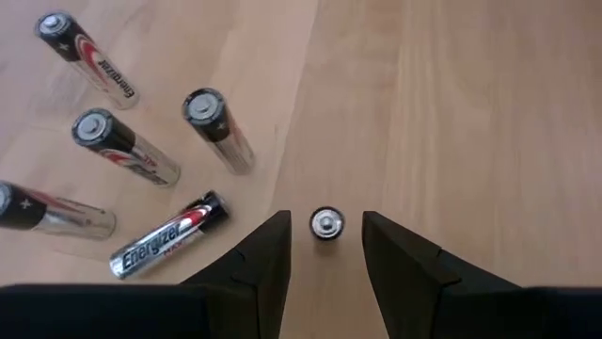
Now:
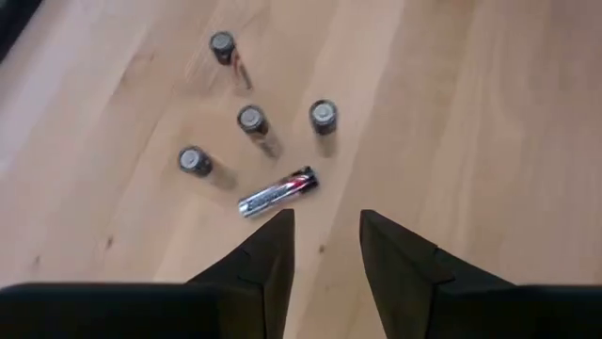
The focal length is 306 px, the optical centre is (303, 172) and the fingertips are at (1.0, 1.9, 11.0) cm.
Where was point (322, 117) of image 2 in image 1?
[201, 112]
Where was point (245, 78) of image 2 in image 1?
[118, 82]
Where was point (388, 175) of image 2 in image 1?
[326, 188]
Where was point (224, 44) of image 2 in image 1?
[56, 28]
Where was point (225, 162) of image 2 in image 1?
[93, 202]
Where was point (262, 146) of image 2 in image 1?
[138, 170]
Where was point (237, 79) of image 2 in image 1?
[104, 82]
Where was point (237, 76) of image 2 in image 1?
[102, 78]
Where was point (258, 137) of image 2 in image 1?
[119, 156]
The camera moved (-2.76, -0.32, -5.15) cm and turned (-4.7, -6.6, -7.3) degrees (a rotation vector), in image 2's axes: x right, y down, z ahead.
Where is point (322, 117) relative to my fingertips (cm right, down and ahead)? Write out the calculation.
In image 1: (201, 112)
Lens distortion: small
Corrected for the turn = (201, 112) rotated by (4.7, 6.6, 7.3) degrees = (247, 77)
Parallax in x = 247 − 322 = -75 px
Pixels from centre = 247 − 303 = -56 px
Depth = (focal length × move right − pixels from centre × move ahead) ÷ parallax = (306 × (-2.76) − (-56) × (-5.15)) ÷ (-75) = (-844.56 − 288.4) ÷ (-75) = -1132.96 ÷ (-75) = 15.1 cm
Right of the camera = (x − centre x) × depth ÷ focal length = (322 − 303) × 15.1 ÷ 306 = 0.9 cm
Down from the camera = (y − centre y) × depth ÷ focal length = (117 − 172) × 15.1 ÷ 306 = -2.7 cm
Offset = (right, down, depth) − fingertips = (0.9, -2.7, 15.1) − (1.0, 1.9, 11.0) = (-0.1, -4.6, 4.1) cm
Would closing now pinch that exact spot? no
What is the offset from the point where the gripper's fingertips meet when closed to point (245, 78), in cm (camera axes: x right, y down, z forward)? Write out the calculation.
In image 1: (118, 82)
Lens distortion: small
Corrected for the turn = (118, 82) rotated by (4.7, 6.6, 7.3) degrees = (172, 40)
Parallax in x = 172 − 245 = -73 px
Pixels from centre = 172 − 303 = -131 px
Depth = (focal length × move right − pixels from centre × move ahead) ÷ parallax = (306 × (-2.76) − (-131) × (-5.15)) ÷ (-73) = (-844.56 − 674.65) ÷ (-73) = -1519.21 ÷ (-73) = 20.8 cm
Right of the camera = (x − centre x) × depth ÷ focal length = (245 − 303) × 20.8 ÷ 306 = -3.9 cm
Down from the camera = (y − centre y) × depth ÷ focal length = (78 − 172) × 20.8 ÷ 306 = -6.4 cm
Offset = (right, down, depth) − fingertips = (-3.9, -6.4, 20.8) − (1.0, 1.9, 11.0) = (-4.9, -8.3, 9.8) cm
Would closing now pinch that exact spot? no
